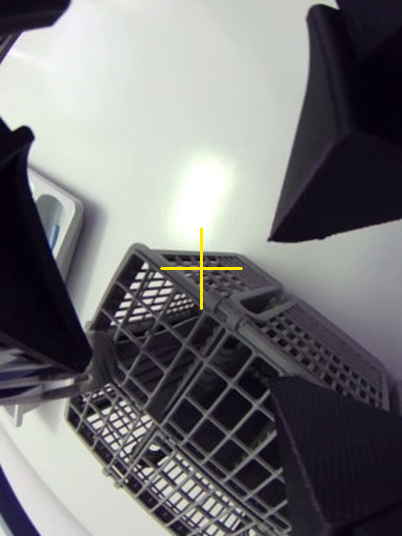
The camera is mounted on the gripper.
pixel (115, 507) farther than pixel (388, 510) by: 328 mm
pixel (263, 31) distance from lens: 231 mm
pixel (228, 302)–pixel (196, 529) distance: 142 mm
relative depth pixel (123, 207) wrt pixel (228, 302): 178 mm
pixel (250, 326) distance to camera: 131 mm
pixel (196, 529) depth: 142 mm
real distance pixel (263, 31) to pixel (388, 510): 328 mm
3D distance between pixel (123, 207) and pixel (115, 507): 423 mm
